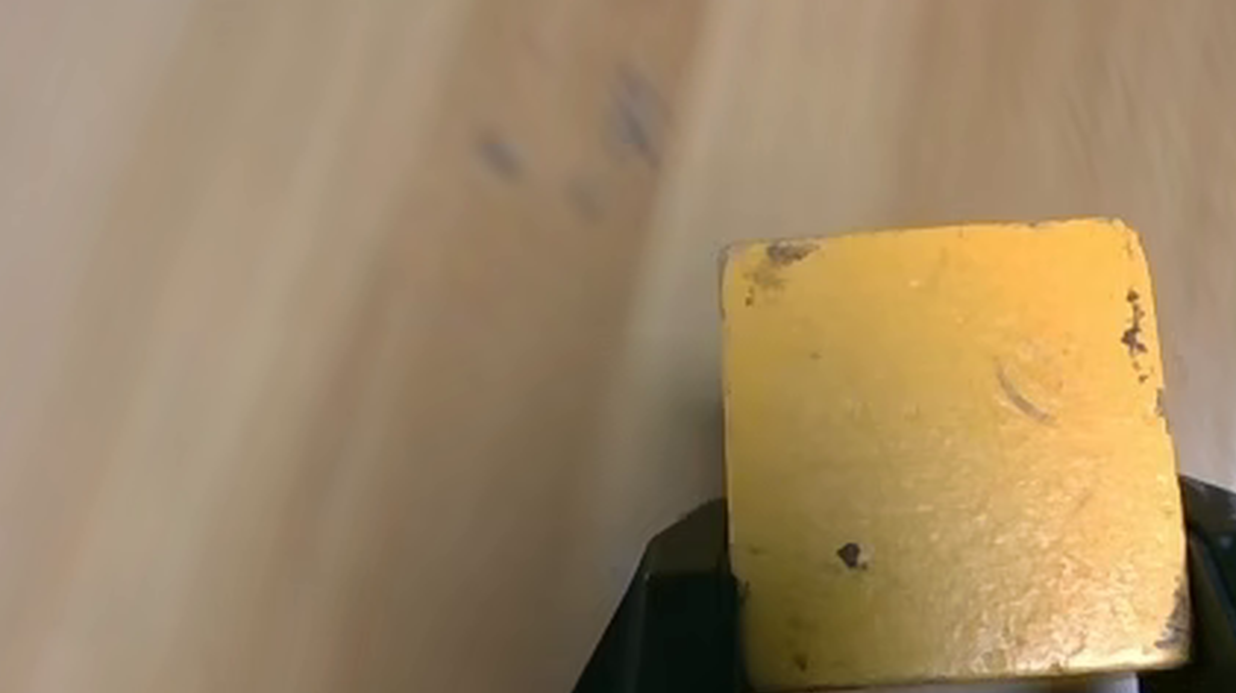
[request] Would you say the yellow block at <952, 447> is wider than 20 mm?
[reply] Yes
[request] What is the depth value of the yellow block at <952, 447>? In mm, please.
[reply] 115 mm
